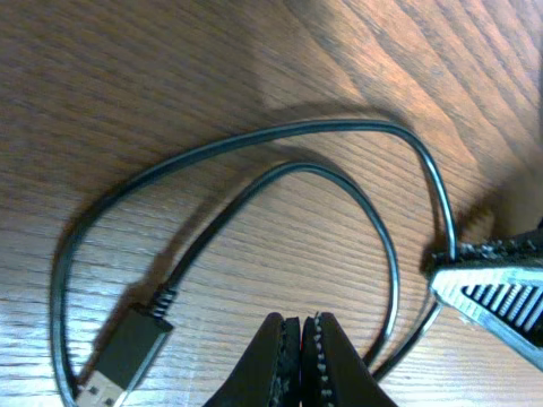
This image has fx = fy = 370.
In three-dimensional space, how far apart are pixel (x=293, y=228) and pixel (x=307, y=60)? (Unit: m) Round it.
0.06 m.
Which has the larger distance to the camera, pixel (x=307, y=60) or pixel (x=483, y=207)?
Pixel (x=483, y=207).
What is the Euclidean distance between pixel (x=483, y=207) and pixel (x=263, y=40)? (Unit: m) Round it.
0.15 m.
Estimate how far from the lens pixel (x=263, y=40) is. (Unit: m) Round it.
0.11 m.
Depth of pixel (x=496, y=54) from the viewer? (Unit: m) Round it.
0.16 m.
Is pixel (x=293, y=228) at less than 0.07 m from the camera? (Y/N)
N.
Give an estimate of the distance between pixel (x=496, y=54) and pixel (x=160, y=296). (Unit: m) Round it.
0.18 m.
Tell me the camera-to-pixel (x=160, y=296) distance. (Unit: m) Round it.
0.12 m.
